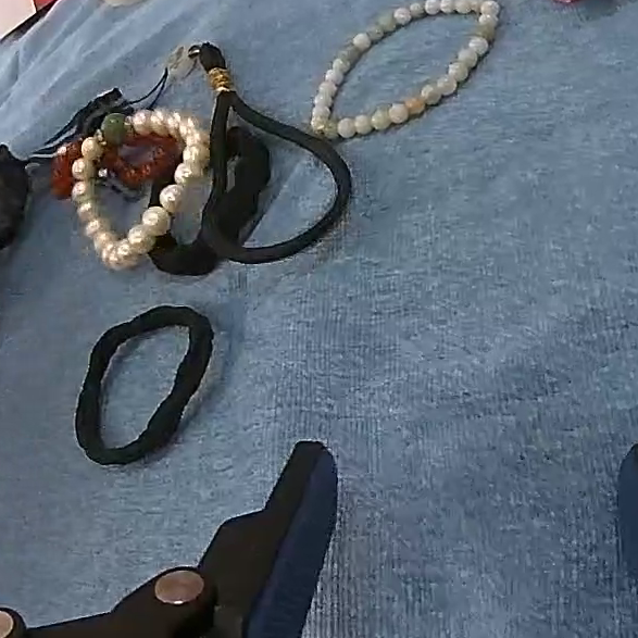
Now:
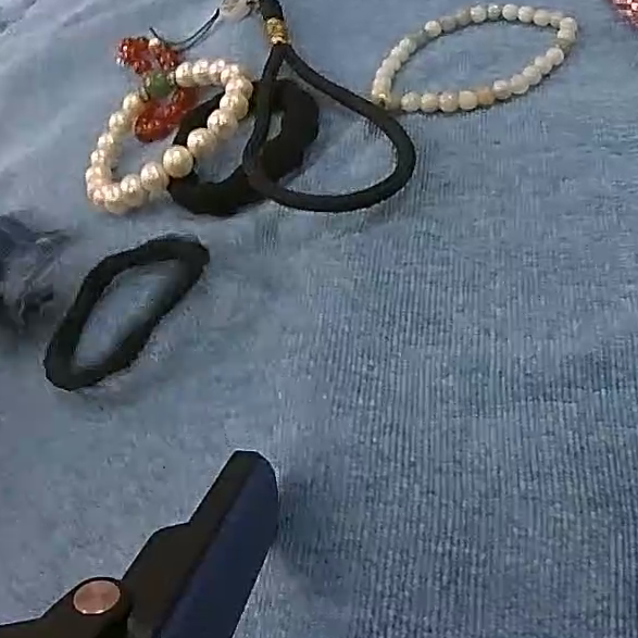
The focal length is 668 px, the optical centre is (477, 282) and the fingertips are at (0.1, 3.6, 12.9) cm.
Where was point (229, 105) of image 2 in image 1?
[193, 157]
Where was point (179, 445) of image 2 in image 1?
[194, 498]
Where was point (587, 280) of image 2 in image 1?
[519, 283]
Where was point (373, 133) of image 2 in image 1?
[316, 166]
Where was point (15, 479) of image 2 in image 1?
[66, 546]
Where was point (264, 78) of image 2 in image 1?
[215, 130]
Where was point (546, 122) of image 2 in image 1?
[474, 119]
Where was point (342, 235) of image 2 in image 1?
[298, 277]
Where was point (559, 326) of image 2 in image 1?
[494, 336]
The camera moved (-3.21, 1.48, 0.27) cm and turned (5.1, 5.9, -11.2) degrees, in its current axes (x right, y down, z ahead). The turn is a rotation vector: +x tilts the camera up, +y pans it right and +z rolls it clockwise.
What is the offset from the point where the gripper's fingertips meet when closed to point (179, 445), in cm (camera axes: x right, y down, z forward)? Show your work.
In image 1: (194, 498)
Lens distortion: too large to triangulate
Estimated depth ≈ 13.7 cm
Right of the camera ≈ -6.7 cm
Down from the camera ≈ 3.7 cm
Offset = (right, down, depth) − fingertips = (-6.7, 3.7, 13.7) − (0.1, 3.6, 12.9) = (-6.8, 0.1, 0.8) cm
Between the fingers? no
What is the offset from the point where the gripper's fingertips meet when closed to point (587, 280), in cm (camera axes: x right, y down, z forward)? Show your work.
In image 1: (519, 283)
Lens distortion: small
With the camera's turn undone = (519, 283) rotated by (-5.1, -5.9, 11.2) degrees = (444, 344)
Parallax in x = 444 − 587 = -143 px
Pixels from centre = 444 − 477 = -33 px
Depth = (focal length × move right − pixels from centre × move ahead) / parallax = (668 × (-3.21) − (-33) × 0.27) / (-143) = (-2144.28 − (-8.91)) / (-143) = -2135.37 / (-143) = 14.9 cm
Right of the camera = (x − centre x) × depth / focal length = (587 − 477) × 14.9 / 668 = 2.5 cm
Down from the camera = (y − centre y) × depth / focal length = (280 − 282) × 14.9 / 668 = 0.0 cm
Offset = (right, down, depth) − fingertips = (2.5, 0.0, 14.9) − (0.1, 3.6, 12.9) = (2.4, -3.6, 2.0) cm
Between the fingers? no
